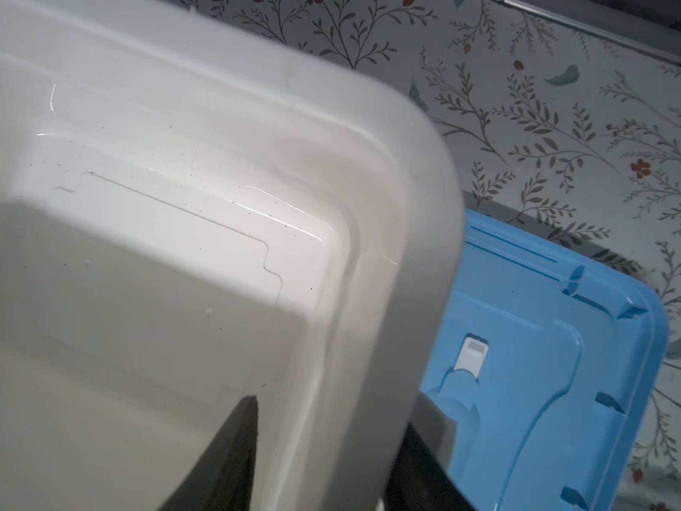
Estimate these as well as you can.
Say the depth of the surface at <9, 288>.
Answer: 224 millimeters.
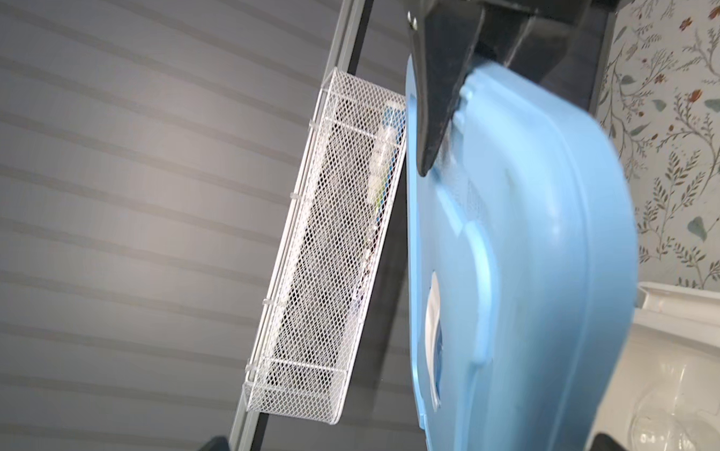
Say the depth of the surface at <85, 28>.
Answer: 517 millimeters.
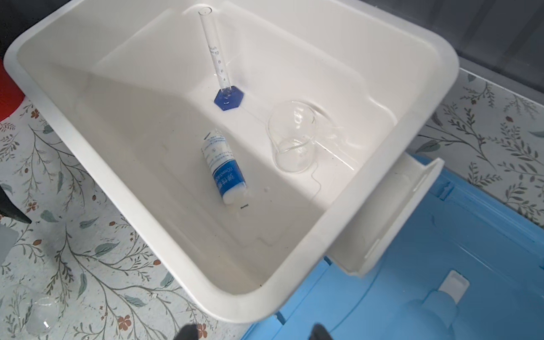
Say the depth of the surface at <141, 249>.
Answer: 335 millimeters.
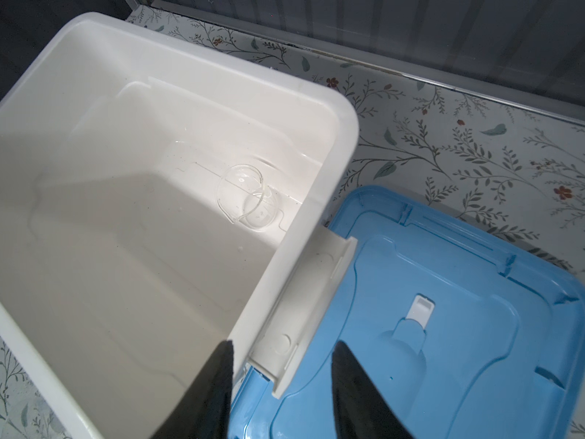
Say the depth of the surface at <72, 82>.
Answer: 256 millimeters.
